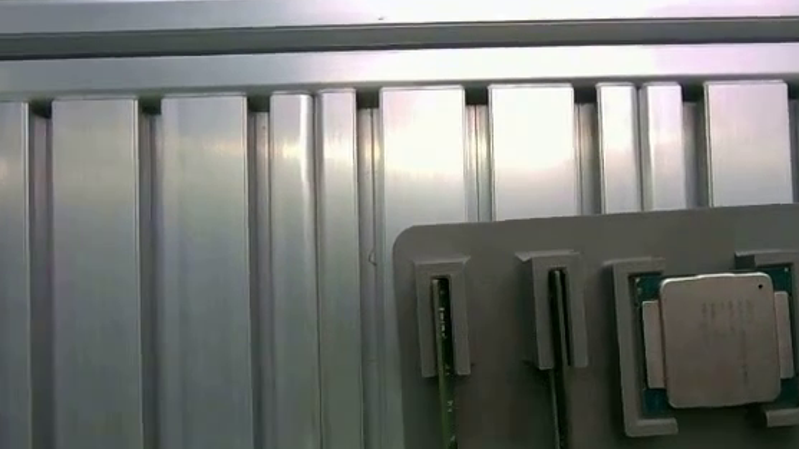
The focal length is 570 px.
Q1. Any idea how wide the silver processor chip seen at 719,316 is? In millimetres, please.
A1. 37 mm

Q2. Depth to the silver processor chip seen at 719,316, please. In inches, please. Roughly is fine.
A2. 7 in

